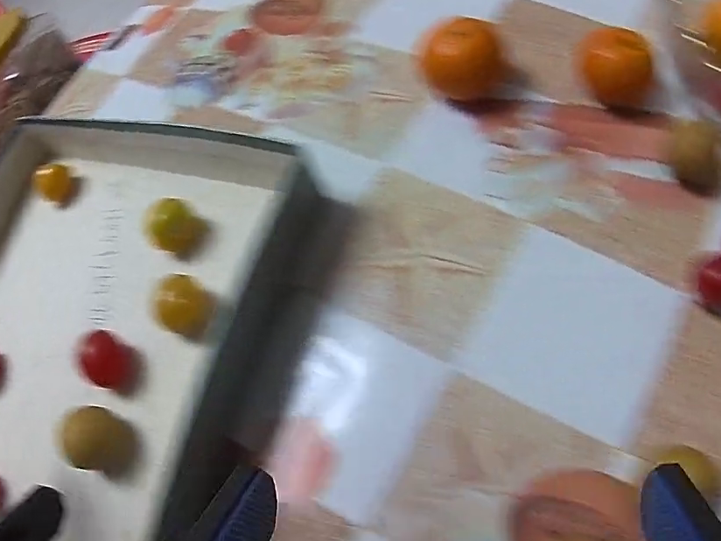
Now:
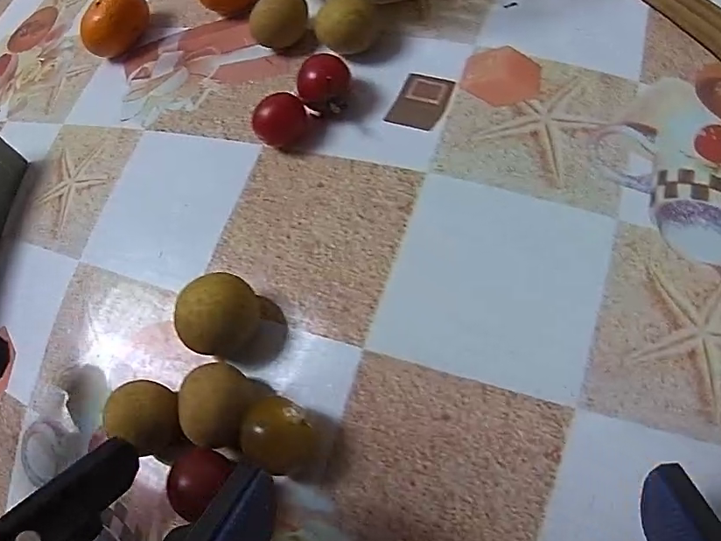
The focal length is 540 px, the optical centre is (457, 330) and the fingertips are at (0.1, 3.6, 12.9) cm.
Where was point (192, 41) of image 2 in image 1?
[566, 122]
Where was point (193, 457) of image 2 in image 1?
out of view
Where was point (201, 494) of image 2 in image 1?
out of view
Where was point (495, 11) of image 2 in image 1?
out of view
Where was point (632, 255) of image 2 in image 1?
out of view
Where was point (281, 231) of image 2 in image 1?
[710, 398]
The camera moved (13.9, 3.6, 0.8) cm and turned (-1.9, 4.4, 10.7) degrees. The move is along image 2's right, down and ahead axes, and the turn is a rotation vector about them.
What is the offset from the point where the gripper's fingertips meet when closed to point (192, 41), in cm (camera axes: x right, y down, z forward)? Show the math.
In image 1: (566, 122)
Lens distortion: too large to triangulate
Depth ≈ 20.9 cm
Right of the camera ≈ -12.7 cm
Down from the camera ≈ -13.8 cm
Offset = (right, down, depth) - fingertips = (-12.7, -13.8, 20.9) - (0.1, 3.6, 12.9) = (-12.8, -17.4, 8.0) cm
Would the fingertips close on that exact spot? no
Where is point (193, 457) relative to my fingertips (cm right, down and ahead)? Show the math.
In image 1: out of view, so can't triangulate
Depth ≈ 14.0 cm
Right of the camera ≈ -7.6 cm
Down from the camera ≈ 3.7 cm
Offset = (right, down, depth) - fingertips = (-7.6, 3.7, 14.0) - (0.1, 3.6, 12.9) = (-7.7, 0.1, 1.1) cm
Would the fingertips close on that exact spot? no
